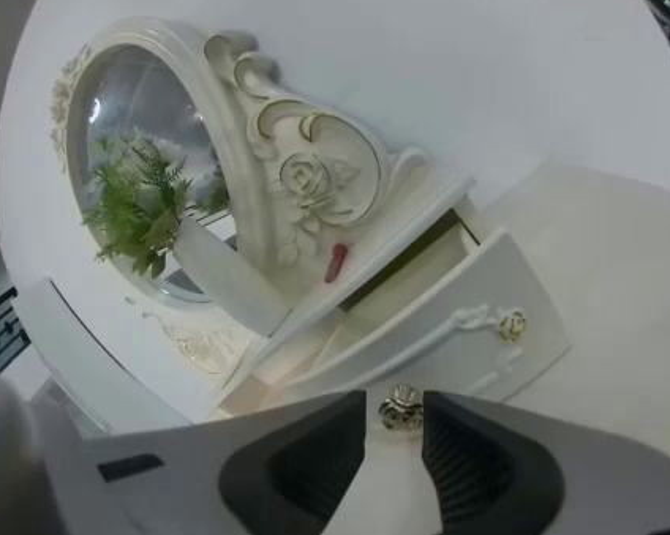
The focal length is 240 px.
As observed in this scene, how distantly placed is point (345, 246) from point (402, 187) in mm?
104

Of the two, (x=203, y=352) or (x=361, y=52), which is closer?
(x=361, y=52)

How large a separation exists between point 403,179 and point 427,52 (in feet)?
0.487

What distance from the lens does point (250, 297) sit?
31.0 centimetres

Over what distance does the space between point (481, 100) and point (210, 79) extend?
12.97 inches

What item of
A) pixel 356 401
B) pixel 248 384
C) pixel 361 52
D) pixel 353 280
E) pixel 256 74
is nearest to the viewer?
pixel 356 401

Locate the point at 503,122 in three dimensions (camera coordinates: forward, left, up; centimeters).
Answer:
(20.2, -18.3, 17.1)

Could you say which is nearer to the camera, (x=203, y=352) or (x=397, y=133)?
(x=397, y=133)

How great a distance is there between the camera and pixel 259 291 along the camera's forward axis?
1.033ft

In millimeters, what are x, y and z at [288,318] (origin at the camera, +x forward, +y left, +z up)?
(306, 61, -64)

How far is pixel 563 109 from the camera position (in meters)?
0.169

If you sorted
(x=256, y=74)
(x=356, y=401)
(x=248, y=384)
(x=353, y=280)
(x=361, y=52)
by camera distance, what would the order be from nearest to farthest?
(x=356, y=401) < (x=353, y=280) < (x=361, y=52) < (x=256, y=74) < (x=248, y=384)

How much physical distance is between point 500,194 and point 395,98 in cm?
17.6

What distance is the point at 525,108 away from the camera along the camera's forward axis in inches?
7.33

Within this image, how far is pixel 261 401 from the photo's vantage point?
0.486 metres

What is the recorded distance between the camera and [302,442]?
6.6 centimetres

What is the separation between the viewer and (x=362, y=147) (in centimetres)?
25.1

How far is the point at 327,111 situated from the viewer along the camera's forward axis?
0.801 feet

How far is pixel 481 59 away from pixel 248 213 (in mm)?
342

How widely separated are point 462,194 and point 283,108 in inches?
9.22

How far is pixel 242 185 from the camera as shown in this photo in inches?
12.02

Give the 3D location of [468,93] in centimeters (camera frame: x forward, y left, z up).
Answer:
(20.1, -13.7, 19.6)

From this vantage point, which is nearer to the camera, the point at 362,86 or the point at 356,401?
the point at 356,401
